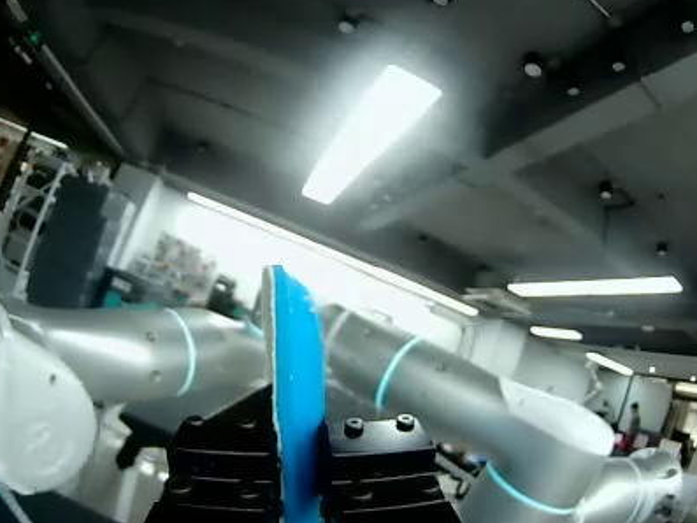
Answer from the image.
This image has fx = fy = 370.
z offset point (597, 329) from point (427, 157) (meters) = 1.85
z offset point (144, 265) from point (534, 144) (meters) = 2.35
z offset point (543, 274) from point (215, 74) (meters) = 1.25
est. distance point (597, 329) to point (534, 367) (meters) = 1.24
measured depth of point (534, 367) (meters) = 5.31
